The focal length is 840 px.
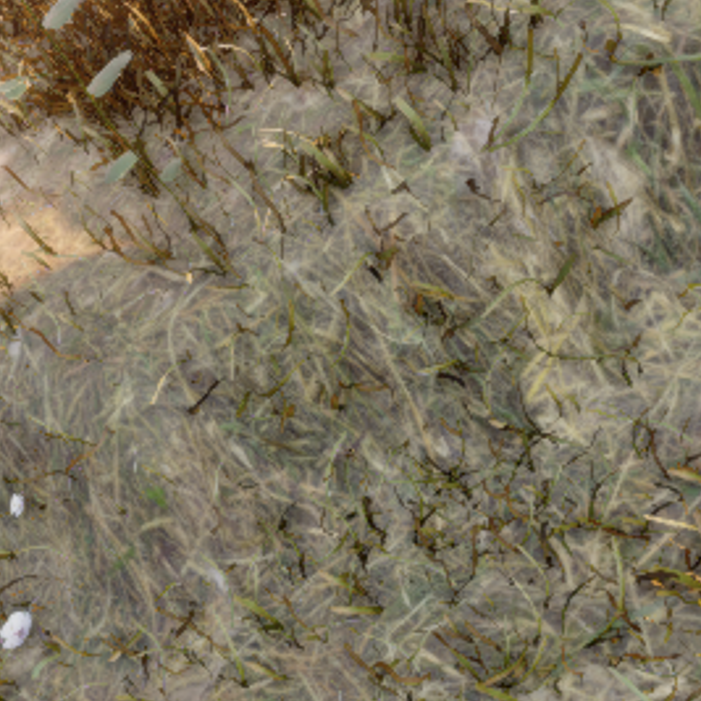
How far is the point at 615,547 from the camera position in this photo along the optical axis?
3267 mm

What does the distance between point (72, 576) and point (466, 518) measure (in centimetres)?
221

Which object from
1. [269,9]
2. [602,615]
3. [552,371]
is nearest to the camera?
[602,615]

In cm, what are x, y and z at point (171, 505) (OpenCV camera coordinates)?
(-88, 77, 402)

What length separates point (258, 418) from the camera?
3.94 m

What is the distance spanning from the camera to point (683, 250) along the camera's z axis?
13.4ft

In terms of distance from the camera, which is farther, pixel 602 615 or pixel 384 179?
pixel 384 179

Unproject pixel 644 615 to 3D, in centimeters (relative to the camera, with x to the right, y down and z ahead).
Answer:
(105, 100, 323)

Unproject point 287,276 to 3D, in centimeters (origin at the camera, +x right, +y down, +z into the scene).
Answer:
(-31, -30, 391)

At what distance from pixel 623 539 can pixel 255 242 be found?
6.73 ft

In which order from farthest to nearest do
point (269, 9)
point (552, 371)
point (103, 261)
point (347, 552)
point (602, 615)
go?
point (269, 9)
point (103, 261)
point (552, 371)
point (347, 552)
point (602, 615)

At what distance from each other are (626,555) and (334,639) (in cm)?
131

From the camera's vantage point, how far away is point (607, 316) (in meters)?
4.10

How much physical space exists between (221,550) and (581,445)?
171 centimetres

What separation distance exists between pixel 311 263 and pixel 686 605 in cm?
204

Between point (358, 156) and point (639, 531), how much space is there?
2.03m

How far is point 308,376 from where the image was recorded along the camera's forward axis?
13.1 ft

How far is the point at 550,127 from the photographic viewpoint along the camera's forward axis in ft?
12.9

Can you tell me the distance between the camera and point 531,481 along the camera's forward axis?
3.97 meters

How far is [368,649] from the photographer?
12.1ft

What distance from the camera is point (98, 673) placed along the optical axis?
4.18 metres

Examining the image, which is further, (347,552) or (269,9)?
(269,9)
